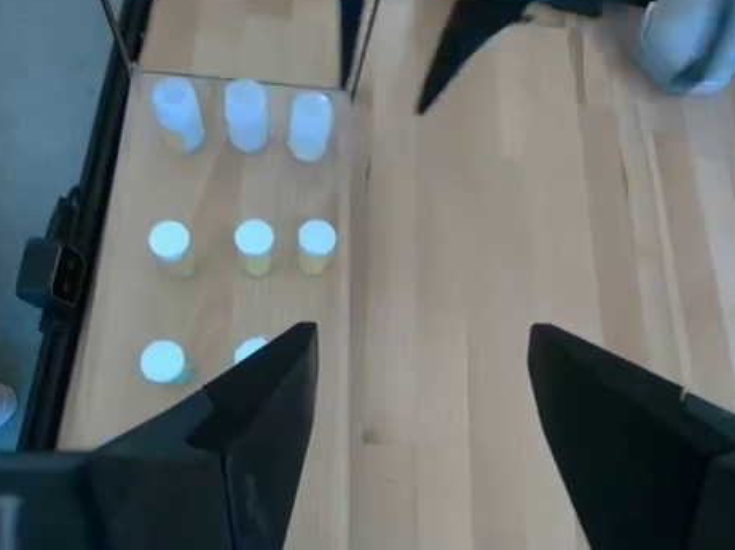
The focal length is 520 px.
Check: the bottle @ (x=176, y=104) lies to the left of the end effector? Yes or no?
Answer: Yes.
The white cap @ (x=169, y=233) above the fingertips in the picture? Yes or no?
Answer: Yes.
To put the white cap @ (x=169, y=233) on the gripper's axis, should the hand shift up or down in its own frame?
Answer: Down.
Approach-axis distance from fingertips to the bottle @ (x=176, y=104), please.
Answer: 12.1 inches.
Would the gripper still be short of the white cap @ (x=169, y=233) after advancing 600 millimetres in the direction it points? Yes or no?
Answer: No.
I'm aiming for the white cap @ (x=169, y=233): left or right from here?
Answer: Left.
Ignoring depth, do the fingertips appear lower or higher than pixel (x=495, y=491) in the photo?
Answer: Higher.
